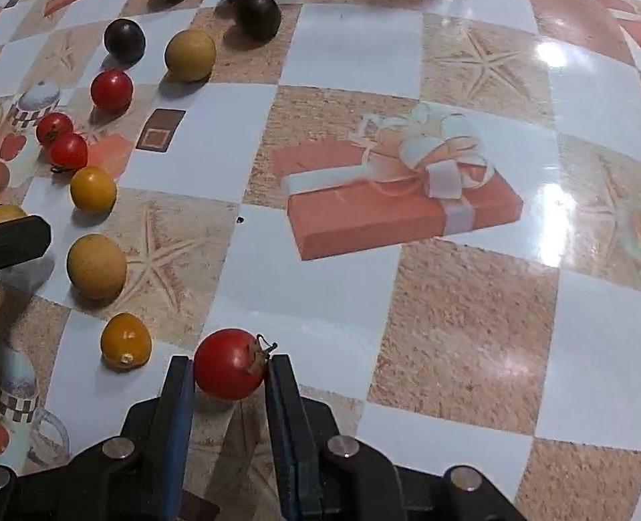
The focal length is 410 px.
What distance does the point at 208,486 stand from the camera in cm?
13.4

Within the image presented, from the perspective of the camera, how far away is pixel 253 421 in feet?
0.46

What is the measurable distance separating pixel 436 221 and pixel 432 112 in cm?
5.2

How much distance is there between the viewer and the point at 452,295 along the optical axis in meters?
0.15

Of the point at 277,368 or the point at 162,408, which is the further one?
the point at 277,368

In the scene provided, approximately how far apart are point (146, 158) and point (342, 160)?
93 mm

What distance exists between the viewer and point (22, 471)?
0.458 ft

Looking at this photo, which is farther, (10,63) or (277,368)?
(10,63)

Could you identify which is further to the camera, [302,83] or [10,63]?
[10,63]

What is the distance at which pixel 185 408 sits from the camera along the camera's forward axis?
0.09m

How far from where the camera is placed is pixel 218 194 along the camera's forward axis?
16.9cm

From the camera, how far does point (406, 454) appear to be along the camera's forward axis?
13.1 centimetres

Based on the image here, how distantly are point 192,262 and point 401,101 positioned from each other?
11.5cm

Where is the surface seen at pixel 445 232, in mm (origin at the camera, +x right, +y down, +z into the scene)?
(49, -11, 153)

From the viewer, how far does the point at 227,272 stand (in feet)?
0.52

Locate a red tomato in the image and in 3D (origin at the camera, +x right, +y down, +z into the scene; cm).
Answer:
(231,363), at (-2.4, 2.9, 11.0)

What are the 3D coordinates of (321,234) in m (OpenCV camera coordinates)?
(0.001, -0.010, 0.159)
